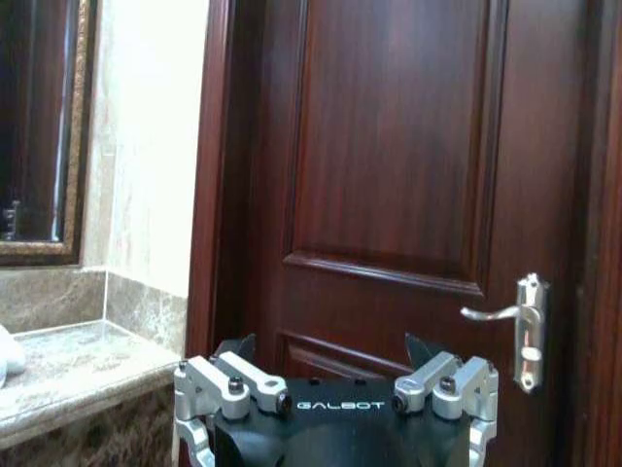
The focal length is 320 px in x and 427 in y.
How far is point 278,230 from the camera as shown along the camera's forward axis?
0.787 meters

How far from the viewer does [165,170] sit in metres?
0.863

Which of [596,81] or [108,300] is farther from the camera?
[108,300]

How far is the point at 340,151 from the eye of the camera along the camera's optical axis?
71.4 cm

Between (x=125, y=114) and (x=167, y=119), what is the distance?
0.673ft

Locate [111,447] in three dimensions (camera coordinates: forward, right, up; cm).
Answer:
(66.2, -43.4, -33.3)

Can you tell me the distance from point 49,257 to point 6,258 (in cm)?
8.2

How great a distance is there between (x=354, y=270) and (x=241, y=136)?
1.239 feet

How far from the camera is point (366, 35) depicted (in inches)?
27.22

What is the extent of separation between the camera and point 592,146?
0.430 metres

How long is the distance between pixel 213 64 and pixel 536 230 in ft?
2.353

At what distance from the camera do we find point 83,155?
0.867 m

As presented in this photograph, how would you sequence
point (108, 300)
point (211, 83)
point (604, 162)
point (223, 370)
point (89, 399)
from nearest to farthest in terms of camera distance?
point (223, 370), point (604, 162), point (89, 399), point (211, 83), point (108, 300)

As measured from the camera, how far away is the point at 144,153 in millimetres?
913

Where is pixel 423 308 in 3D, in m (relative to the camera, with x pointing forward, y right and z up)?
(0.612, 0.207, -0.104)

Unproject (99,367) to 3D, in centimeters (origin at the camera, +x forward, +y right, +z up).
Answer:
(68.8, -47.6, -21.5)

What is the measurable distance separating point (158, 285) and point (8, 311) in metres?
0.337

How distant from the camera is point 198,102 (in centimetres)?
81.9

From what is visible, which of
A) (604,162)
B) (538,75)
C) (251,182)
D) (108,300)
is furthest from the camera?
(108,300)

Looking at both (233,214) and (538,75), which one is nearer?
(538,75)

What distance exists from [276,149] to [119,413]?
0.562 meters

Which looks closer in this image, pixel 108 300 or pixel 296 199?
pixel 296 199

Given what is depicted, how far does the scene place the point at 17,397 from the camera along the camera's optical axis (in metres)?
0.553
